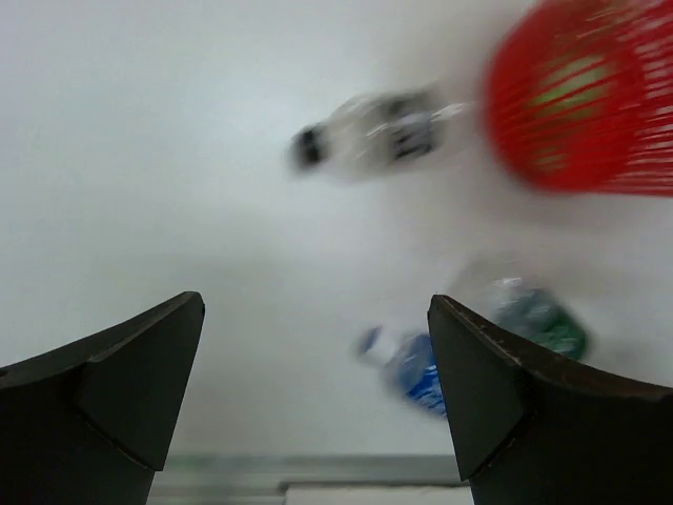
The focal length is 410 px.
> Figure out whether the surface at <559, 423> or the surface at <578, 227> is nearer the camera. Return JSON.
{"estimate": "surface at <559, 423>"}
> Quick one: the surface at <107, 255> or the surface at <384, 323>, which is farther out from the camera? Return JSON.
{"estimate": "surface at <384, 323>"}
> For this image, determine the depth of the surface at <189, 396>. [inches] Return JSON.
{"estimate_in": 14.2}
> So how far away from us is the surface at <127, 162> in this picture in inches? Return JSON.
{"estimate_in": 13.4}
> How far does the surface at <347, 303> lie from the point of view of this shot in inches? Return JSON.
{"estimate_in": 15.2}
> Find the distance between the surface at <189, 396> and the surface at <107, 255>. [inches] Return JSON.
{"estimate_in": 5.5}
